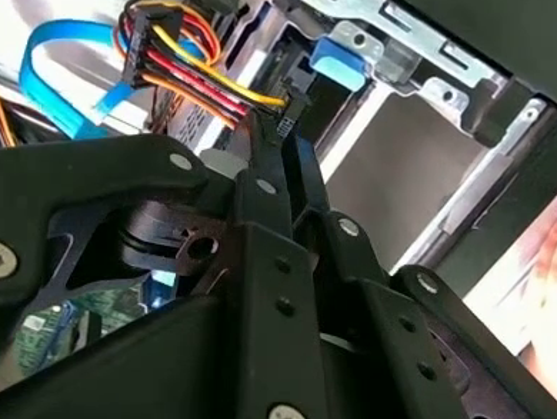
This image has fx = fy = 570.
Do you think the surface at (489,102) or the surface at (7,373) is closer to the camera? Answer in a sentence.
The surface at (7,373) is the nearer one.
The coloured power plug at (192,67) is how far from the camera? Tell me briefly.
Close to 16.8 cm.
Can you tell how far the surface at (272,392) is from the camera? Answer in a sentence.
That's 7.2 cm.
